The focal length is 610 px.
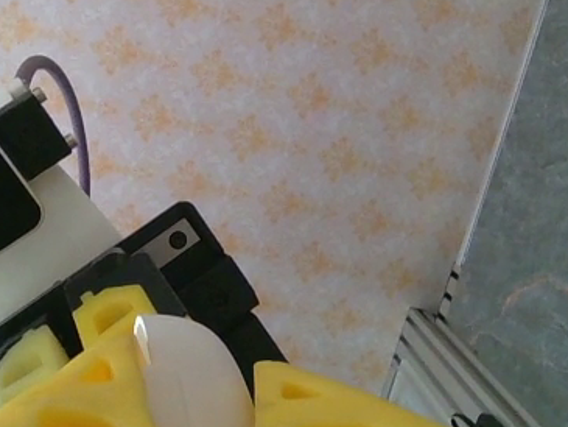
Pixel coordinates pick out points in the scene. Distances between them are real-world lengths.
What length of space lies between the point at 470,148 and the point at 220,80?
0.346m

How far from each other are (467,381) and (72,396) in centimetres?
71.3

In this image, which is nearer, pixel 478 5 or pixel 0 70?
pixel 0 70

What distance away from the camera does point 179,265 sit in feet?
0.675

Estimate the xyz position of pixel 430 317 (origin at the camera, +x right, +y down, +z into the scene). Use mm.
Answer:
(193, 136, 851)

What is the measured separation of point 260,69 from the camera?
29.19 inches

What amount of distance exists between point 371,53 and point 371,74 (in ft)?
0.083

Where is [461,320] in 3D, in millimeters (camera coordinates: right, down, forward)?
(209, 125, 764)

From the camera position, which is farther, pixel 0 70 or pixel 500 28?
pixel 500 28

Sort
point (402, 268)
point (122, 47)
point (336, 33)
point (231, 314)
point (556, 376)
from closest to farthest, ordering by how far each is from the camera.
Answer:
point (231, 314), point (556, 376), point (122, 47), point (336, 33), point (402, 268)

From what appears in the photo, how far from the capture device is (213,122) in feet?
2.461

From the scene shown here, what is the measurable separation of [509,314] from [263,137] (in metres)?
0.342

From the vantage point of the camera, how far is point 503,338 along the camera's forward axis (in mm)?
681

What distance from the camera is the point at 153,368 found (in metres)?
0.083

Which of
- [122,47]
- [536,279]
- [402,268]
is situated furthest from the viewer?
[402,268]

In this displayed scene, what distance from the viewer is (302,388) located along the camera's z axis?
0.267 ft

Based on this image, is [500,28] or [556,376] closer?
[556,376]

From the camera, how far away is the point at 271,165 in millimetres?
783

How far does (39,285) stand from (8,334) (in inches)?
0.83

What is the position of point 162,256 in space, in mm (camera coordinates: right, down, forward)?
(-41, 14, 204)

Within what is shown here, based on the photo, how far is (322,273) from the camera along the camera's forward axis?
844mm

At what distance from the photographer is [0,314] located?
194mm

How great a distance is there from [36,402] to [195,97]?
27.10 inches
